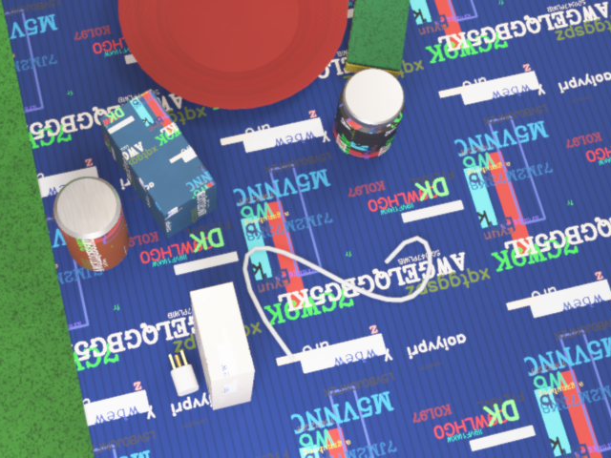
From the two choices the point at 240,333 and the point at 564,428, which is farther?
the point at 564,428

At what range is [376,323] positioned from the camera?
1255mm

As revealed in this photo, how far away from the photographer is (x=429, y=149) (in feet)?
4.335

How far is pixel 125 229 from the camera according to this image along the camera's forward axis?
1.209 m

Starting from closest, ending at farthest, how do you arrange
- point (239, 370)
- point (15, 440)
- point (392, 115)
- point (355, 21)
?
1. point (239, 370)
2. point (392, 115)
3. point (355, 21)
4. point (15, 440)

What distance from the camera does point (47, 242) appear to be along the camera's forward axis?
1879mm

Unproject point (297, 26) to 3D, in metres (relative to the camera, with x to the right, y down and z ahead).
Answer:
(-0.009, -0.235, 1.354)

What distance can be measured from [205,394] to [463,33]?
0.515m

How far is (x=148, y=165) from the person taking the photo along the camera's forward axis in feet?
3.964

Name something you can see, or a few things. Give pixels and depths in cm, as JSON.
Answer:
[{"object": "box", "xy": [222, 345], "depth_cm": 106.8}, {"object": "can", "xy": [92, 222], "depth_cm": 114.1}, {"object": "plug", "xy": [183, 377], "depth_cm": 119.5}]

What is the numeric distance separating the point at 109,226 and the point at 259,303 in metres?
0.197

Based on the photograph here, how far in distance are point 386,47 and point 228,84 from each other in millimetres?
183

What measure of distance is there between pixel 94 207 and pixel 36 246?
2.512 feet

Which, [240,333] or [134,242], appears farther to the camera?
[134,242]

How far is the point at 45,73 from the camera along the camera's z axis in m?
1.319

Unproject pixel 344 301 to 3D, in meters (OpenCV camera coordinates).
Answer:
(0.042, 0.078, 1.260)

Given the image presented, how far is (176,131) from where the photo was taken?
122.2 cm

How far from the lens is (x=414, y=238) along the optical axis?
4.209 ft
